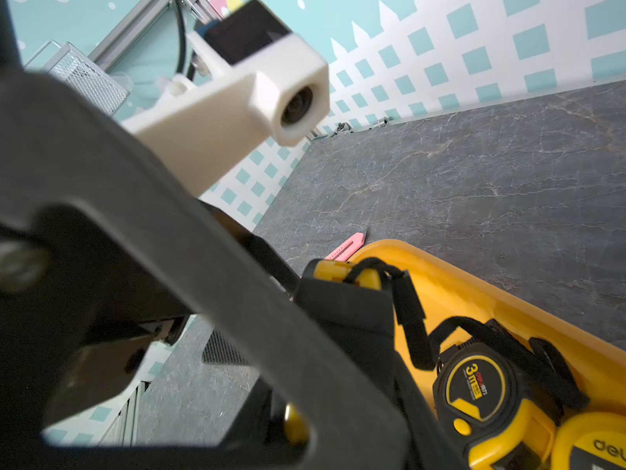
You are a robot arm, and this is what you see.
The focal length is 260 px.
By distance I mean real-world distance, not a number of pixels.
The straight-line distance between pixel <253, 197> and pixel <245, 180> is 1.8 in.
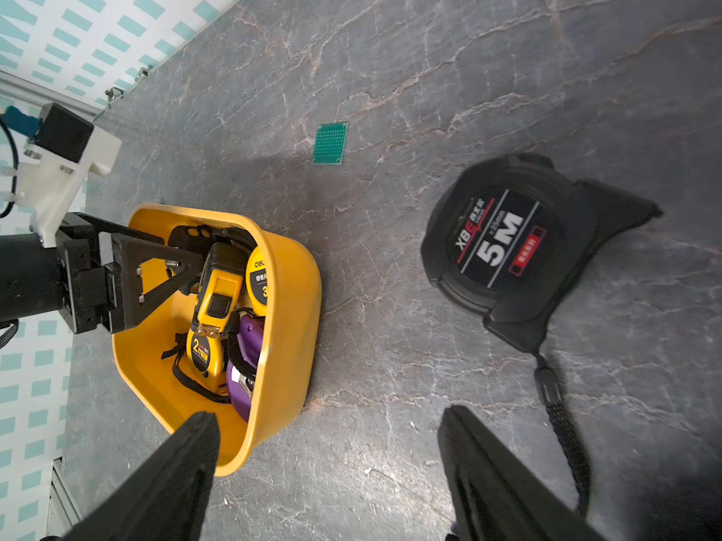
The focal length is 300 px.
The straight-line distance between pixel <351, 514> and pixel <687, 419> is 7.3 in.
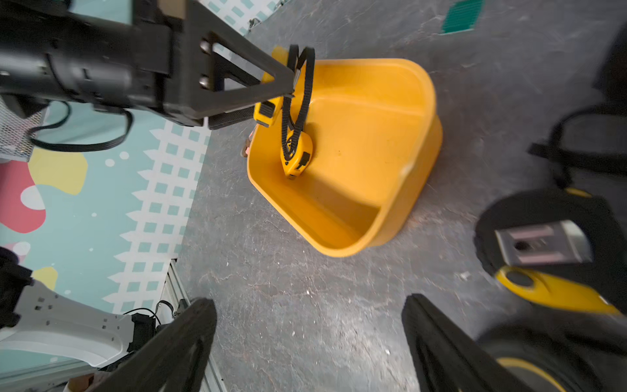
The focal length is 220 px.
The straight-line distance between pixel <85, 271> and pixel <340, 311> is 29.5 in.
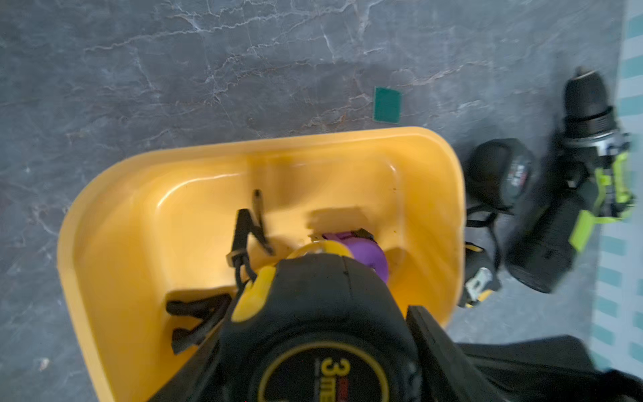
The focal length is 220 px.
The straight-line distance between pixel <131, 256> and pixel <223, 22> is 6.5 in.
